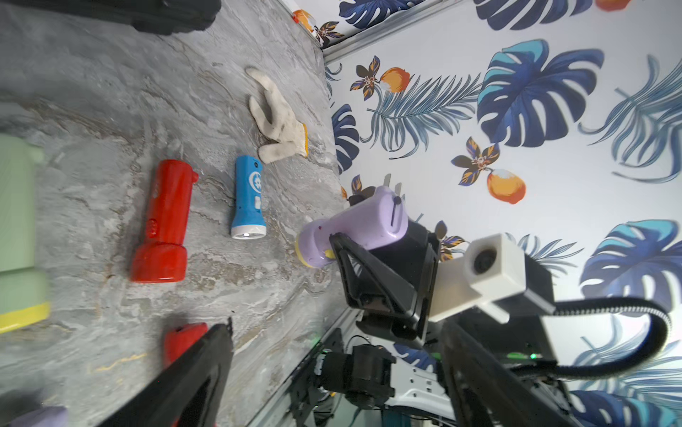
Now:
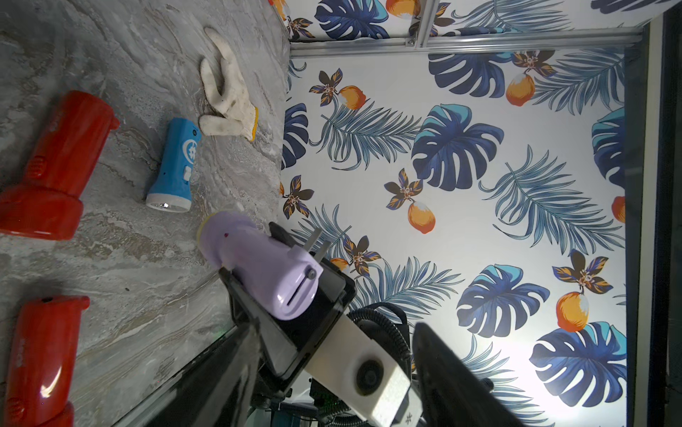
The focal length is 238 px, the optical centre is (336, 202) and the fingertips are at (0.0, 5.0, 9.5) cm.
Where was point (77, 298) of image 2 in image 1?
[198, 325]
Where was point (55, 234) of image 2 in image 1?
[174, 277]
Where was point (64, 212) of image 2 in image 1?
[176, 259]
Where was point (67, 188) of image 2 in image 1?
[173, 239]
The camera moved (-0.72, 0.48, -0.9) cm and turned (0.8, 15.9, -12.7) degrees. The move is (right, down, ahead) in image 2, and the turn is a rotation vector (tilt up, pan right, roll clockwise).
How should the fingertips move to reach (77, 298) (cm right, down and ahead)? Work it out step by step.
Match in image 1: (198, 325)
Lens distortion: small, but non-square pixels can throw off triangulation
Depth by eye: about 21.5 cm
Right of the camera: about -23.4 cm
Down from the camera: about 8.2 cm
Offset = (right, down, depth) - fingertips = (-23.4, 8.2, 21.5) - (0.0, 5.0, 9.5) = (-23.4, 3.2, 12.0) cm
Would the fingertips close on that exact spot? no
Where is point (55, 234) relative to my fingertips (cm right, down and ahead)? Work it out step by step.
Match in image 1: (174, 277)
Lens distortion: small, but non-square pixels can throw off triangulation
Depth by eye: about 18.7 cm
Right of the camera = (x - centre x) * depth / focal length = (55 - 336) * 18.7 / 238 = -22.1 cm
Down from the camera = (y - centre y) * depth / focal length = (234 - 202) * 18.7 / 238 = 2.5 cm
Offset = (right, down, depth) - fingertips = (-22.1, 2.5, 18.7) - (0.0, 5.0, 9.5) = (-22.1, -2.5, 9.2) cm
Would the fingertips close on that exact spot? no
